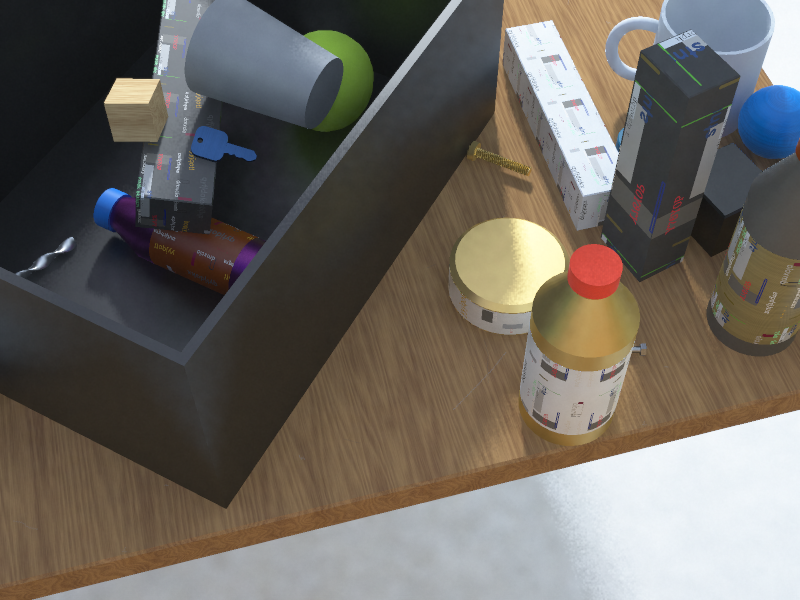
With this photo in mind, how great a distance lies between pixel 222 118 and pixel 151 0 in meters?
0.123

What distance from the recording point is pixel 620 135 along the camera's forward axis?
87.0 centimetres

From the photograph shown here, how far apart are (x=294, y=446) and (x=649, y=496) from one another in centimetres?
102.6

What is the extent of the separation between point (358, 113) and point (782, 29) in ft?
5.299

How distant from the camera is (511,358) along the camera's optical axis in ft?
2.630

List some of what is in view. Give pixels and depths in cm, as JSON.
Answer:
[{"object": "ball", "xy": [771, 121], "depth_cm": 86.8}]

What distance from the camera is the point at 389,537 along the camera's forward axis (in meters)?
1.638

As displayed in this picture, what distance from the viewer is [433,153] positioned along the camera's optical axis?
2.748 feet

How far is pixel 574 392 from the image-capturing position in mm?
706

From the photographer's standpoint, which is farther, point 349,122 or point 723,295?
point 349,122

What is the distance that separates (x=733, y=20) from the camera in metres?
0.916

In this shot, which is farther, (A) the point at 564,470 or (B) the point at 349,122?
(A) the point at 564,470

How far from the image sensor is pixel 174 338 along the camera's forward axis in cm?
81.0

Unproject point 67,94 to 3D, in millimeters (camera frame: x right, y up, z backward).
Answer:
(-262, 162, -908)

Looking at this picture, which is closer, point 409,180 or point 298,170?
point 409,180

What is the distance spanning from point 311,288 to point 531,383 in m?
0.152

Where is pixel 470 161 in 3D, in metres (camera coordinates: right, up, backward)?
(0.056, 0.110, -0.910)

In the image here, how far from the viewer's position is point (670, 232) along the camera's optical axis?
805mm
